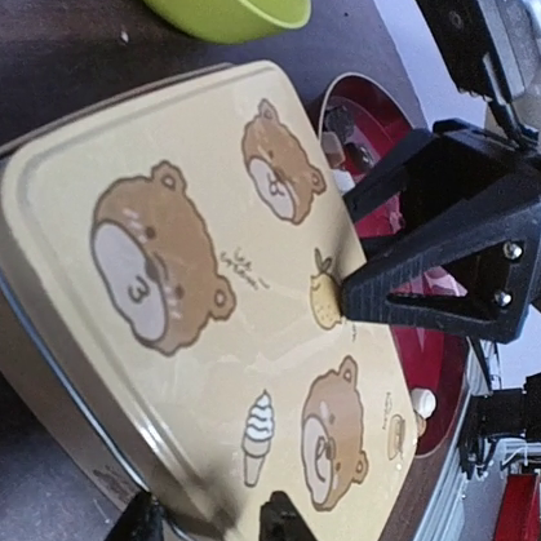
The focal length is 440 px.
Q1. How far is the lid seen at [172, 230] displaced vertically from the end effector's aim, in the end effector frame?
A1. up: 0.06 meters

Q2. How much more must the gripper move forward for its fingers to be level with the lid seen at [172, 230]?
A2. ~0.03 meters

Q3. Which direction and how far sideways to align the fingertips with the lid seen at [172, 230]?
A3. left: 0.01 meters

